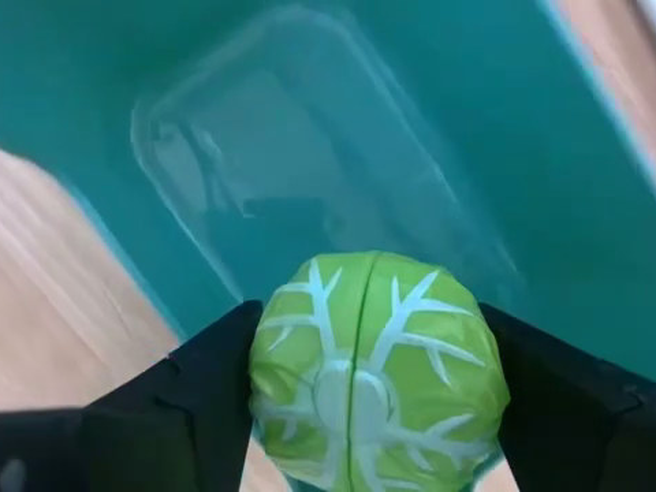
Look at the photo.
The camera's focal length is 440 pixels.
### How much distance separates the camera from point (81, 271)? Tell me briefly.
In camera coordinates, point (81, 271) has a depth of 13 cm.

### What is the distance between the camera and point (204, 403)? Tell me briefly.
The depth of point (204, 403) is 6 cm.

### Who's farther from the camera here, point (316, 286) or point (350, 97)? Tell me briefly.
Ranking point (316, 286) and point (350, 97) by depth, the farther comes out as point (350, 97).

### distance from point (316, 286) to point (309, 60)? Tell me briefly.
Measured point to point, point (316, 286) and point (309, 60) are 8 cm apart.

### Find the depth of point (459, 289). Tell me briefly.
Point (459, 289) is at a depth of 9 cm.

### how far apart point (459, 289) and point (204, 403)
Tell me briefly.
A straight line from point (459, 289) to point (204, 403) would be 5 cm long.

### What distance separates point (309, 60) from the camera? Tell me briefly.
In this image, the depth of point (309, 60) is roughly 13 cm.

